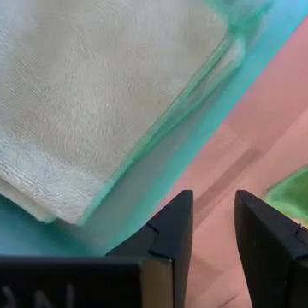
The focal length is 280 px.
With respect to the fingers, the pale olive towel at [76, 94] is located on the left.
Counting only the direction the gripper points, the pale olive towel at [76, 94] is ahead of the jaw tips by 4 inches.
